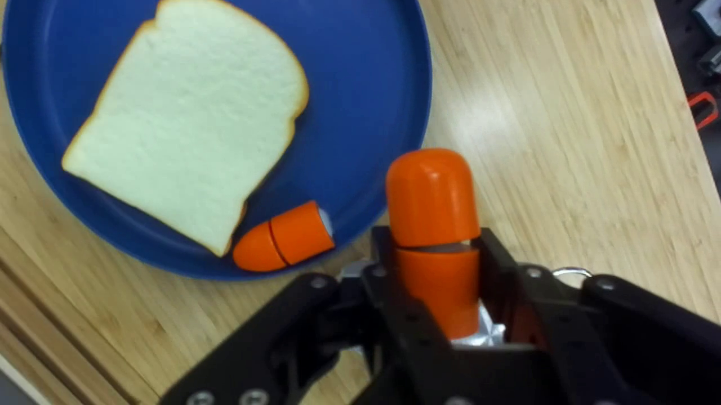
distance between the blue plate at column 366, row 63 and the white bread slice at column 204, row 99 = 10.0 cm
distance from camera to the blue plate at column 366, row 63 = 25.9 cm
